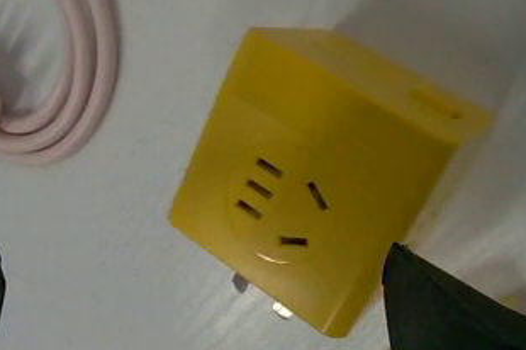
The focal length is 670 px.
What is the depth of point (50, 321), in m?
0.31
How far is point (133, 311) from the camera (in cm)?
27.8
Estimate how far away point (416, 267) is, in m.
0.13
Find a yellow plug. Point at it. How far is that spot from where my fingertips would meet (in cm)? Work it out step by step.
Where the fingertips would meet: pixel (189, 266), depth ≈ 14.9 cm
Yellow plug: pixel (326, 148), depth ≈ 15.8 cm
Forward = object depth - fingertip depth = 15.8 - 14.9 = 0.9 cm
Right of the fingertips ≈ 3.2 cm
Down from the fingertips ≈ -2.7 cm
Straight-line distance = √(forward² + right² + down²) = √(0.9² + 3.2² + (-2.7)²) = 4.3 cm
